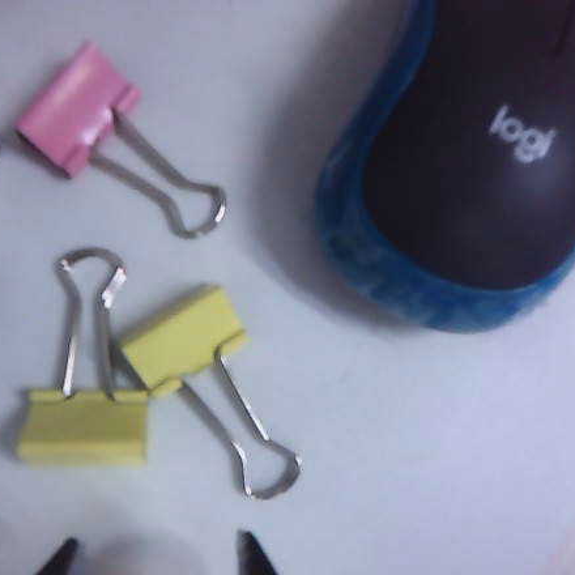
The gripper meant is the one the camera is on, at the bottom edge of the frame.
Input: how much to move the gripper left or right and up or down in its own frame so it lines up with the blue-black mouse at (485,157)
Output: Right: 2.2 inches and up: 2.0 inches
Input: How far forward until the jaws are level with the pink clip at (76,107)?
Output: Approx. 2.9 inches
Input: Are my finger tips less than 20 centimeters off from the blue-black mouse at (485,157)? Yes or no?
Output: Yes
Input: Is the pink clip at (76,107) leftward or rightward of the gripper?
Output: Left
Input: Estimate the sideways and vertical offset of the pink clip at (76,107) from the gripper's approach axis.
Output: Left: 0.9 inches and up: 2.2 inches
